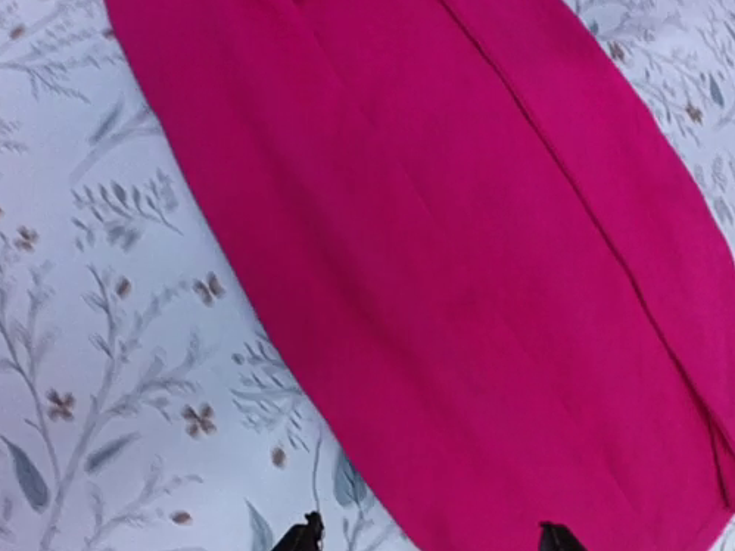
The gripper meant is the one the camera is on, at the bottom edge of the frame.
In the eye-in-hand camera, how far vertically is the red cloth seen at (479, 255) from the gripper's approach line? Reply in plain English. That's 0.3 cm up, gripper frame.
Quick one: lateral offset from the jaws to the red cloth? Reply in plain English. Looks like 2.3 cm to the right.
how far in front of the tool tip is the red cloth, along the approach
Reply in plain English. Still 15.5 cm.
